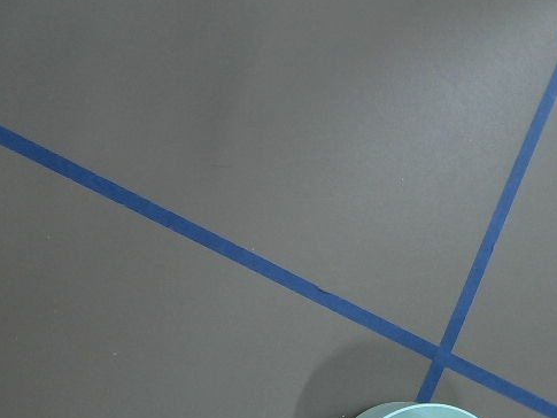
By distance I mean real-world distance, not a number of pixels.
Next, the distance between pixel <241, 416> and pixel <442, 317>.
Just about 14.9 cm.
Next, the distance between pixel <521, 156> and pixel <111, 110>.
Just about 27.9 cm.
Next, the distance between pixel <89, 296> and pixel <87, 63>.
Just about 14.3 cm.
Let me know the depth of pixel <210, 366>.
Approximately 32.8 cm.
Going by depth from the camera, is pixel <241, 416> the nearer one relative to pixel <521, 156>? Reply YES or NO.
YES
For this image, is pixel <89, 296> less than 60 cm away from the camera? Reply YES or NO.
YES
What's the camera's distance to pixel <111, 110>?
About 32.8 cm from the camera.
